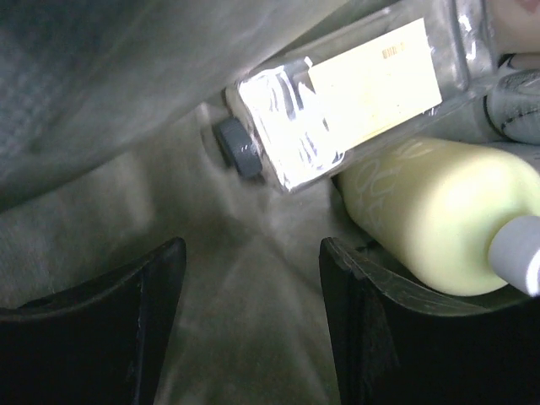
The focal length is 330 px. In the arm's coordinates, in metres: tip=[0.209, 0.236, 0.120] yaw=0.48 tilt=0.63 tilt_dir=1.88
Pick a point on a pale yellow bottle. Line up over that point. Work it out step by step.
Pale yellow bottle: pixel (452, 207)
Where the gripper would land: (238, 193)
Error right in the image ≈ 0.089 m
Error up in the image ≈ 0.016 m, ignoring height (the point only appears below the landing spot because of the viewpoint)
Image right, in the arm's axes = (cos(yaw), sin(yaw)) = (cos(0.48), sin(0.48)) = (0.887, 0.462)
Image up, in the arm's axes = (-sin(yaw), cos(yaw)) = (-0.462, 0.887)
Move = error right × image right + error up × image up = 0.089 × (0.887, 0.462) + 0.016 × (-0.462, 0.887) = (0.072, 0.055) m
Target = tip + move = (0.209, 0.236) + (0.072, 0.055) = (0.281, 0.291) m
Length of the move = √(0.072² + 0.055²) = 0.091 m
Lined up before moving (within 0.02 m)? 0.091 ≥ 0.02, so no
